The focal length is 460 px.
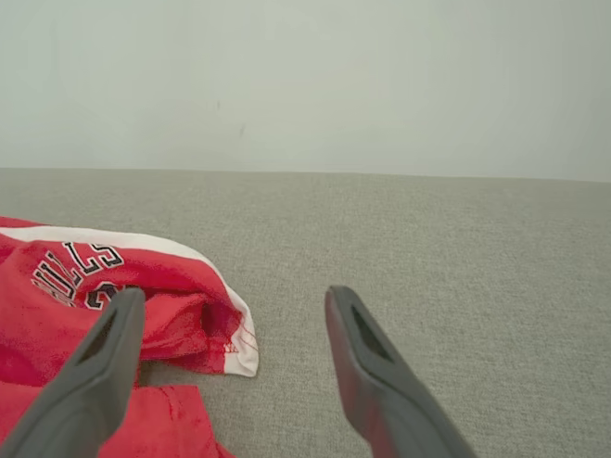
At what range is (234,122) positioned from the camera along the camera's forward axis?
25.97 inches

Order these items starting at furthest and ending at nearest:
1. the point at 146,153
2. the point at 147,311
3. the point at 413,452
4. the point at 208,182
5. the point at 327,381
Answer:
1. the point at 146,153
2. the point at 208,182
3. the point at 327,381
4. the point at 147,311
5. the point at 413,452

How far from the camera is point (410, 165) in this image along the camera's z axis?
26.26 inches

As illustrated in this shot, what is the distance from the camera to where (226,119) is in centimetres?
65.8

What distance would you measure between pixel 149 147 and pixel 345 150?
29.6cm

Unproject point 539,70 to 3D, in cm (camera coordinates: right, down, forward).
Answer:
(28.4, -19.4, 60.2)

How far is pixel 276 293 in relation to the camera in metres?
0.28

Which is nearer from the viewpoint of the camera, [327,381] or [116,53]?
[327,381]

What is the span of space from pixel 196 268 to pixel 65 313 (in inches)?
2.53

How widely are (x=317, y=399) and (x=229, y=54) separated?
0.52 m

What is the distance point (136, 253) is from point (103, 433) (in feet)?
0.51

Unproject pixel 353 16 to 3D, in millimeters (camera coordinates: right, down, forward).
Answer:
(57, -264, 588)

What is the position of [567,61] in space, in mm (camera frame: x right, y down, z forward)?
(314, -202, 595)

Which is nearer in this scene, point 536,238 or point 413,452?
point 413,452

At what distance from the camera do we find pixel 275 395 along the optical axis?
0.22 m

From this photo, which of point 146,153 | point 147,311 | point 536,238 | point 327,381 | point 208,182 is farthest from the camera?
point 146,153

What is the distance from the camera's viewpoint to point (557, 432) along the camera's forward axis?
213 millimetres

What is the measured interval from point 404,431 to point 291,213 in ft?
1.03

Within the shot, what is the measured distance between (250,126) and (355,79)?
0.513ft

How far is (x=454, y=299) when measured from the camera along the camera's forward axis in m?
0.29

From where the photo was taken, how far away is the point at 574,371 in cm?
24.3

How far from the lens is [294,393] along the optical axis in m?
0.22

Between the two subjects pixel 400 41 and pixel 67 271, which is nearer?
pixel 67 271
